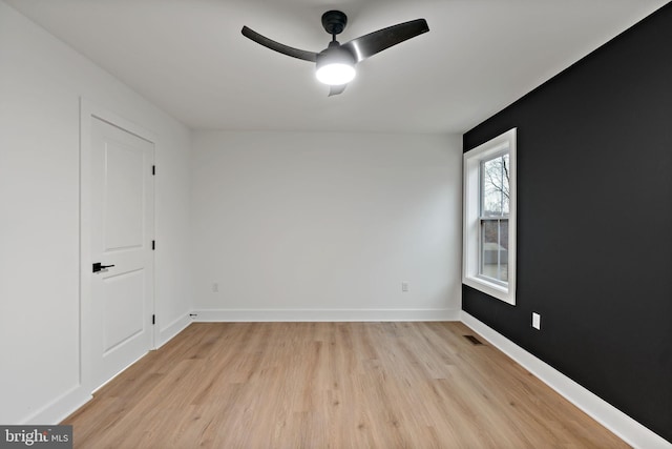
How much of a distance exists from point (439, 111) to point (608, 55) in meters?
1.54

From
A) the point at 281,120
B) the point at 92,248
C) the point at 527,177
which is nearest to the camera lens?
the point at 92,248

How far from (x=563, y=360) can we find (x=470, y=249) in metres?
1.89

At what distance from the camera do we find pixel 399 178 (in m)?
4.42

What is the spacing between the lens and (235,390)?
8.35 ft

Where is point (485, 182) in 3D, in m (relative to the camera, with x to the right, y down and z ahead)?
(1.89, -0.53, 4.16)

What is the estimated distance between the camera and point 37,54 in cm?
200

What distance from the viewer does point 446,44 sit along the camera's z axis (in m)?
2.18

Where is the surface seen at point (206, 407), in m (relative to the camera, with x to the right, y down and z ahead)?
(-0.91, 1.29, 2.32)

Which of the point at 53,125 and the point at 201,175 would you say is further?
the point at 201,175

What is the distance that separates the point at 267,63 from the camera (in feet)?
8.03

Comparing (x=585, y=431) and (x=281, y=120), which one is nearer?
(x=585, y=431)

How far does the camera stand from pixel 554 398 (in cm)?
245

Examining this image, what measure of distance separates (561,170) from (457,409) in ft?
6.46

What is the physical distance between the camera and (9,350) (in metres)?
1.82

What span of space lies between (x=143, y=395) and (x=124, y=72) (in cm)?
251

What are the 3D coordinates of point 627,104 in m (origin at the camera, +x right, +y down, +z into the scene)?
(1.80, -0.74, 2.03)

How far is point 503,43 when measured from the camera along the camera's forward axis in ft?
7.11

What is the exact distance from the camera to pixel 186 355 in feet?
10.6

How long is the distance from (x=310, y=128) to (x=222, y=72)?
172cm

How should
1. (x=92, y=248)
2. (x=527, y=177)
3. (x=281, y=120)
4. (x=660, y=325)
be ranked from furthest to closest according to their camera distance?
(x=281, y=120), (x=527, y=177), (x=92, y=248), (x=660, y=325)

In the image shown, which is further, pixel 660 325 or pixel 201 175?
pixel 201 175

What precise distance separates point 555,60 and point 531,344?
2.31 m
